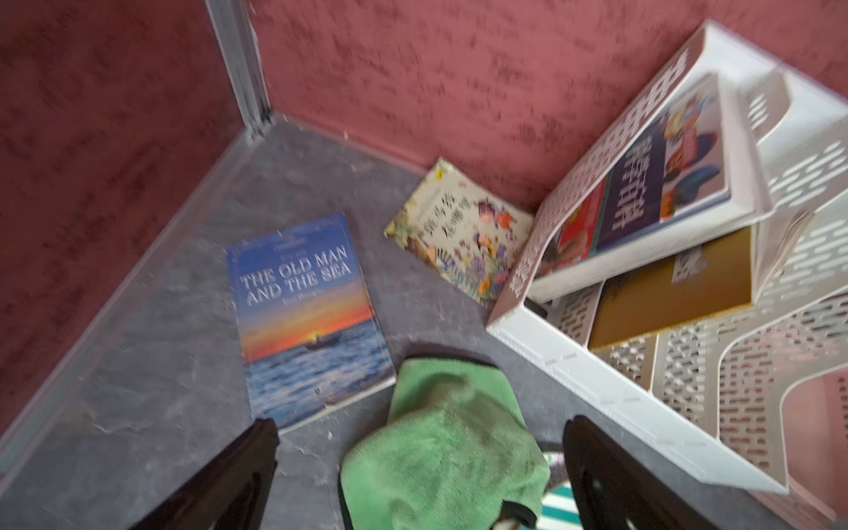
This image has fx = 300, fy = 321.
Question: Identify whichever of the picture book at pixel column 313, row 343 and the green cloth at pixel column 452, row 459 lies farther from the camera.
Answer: The picture book

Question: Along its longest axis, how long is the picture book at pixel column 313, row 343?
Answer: 20.9 centimetres

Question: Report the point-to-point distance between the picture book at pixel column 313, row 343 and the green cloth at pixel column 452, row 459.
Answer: 18.2 centimetres

